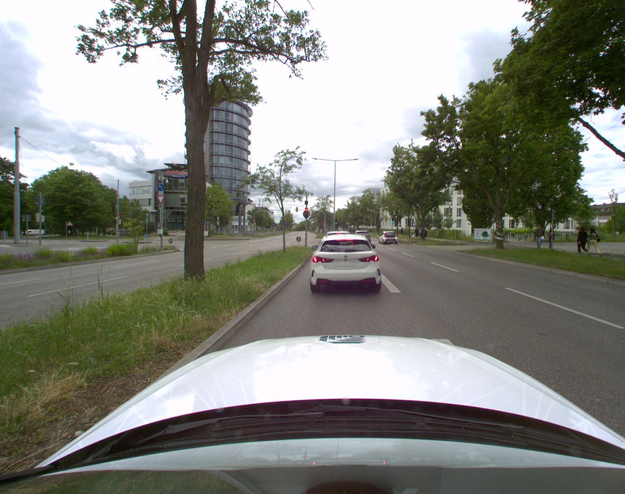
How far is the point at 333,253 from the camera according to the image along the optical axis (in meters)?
6.60

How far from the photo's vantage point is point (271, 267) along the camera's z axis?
1058 centimetres

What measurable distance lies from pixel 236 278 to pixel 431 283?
535 centimetres

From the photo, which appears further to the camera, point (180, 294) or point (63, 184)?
point (63, 184)

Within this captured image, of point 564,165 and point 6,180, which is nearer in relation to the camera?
point 564,165

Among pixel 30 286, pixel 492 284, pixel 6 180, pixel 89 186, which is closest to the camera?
pixel 492 284

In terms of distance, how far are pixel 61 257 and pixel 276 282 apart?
45.2ft

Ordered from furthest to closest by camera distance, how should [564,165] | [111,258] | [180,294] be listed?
1. [564,165]
2. [111,258]
3. [180,294]

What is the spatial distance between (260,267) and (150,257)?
44.3ft

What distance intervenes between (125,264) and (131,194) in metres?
82.2

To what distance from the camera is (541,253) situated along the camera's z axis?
44.5ft

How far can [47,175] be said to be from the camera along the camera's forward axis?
60575mm

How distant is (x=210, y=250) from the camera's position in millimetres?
26050

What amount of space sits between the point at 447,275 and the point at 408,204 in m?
25.5

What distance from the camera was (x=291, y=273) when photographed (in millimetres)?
9509

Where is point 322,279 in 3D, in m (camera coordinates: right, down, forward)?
(0.27, 0.75, 6.66)

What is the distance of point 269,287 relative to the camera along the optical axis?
700cm

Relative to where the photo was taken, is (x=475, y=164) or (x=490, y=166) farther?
(x=475, y=164)

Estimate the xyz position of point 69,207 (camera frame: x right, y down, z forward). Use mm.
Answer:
(-39924, -6664, 49997)

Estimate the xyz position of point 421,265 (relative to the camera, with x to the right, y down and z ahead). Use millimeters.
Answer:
(4824, 785, 11901)

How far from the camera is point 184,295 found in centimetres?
537

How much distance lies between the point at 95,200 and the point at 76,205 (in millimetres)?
3075

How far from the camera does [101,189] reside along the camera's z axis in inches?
2244
